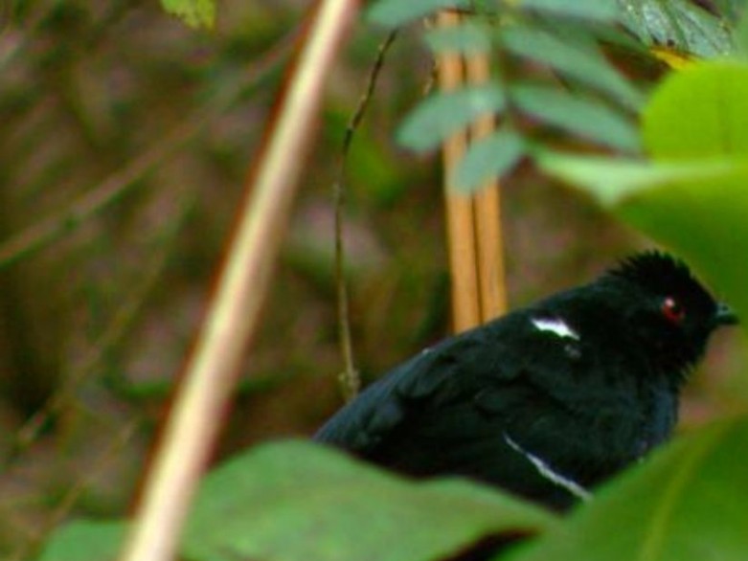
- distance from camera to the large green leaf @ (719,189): 1.0 metres
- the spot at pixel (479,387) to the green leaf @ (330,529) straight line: 0.7 metres
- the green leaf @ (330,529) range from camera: 1.0 metres
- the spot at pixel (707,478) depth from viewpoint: 1.0 metres
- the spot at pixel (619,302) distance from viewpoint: 1.9 metres
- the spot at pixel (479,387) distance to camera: 1.7 metres
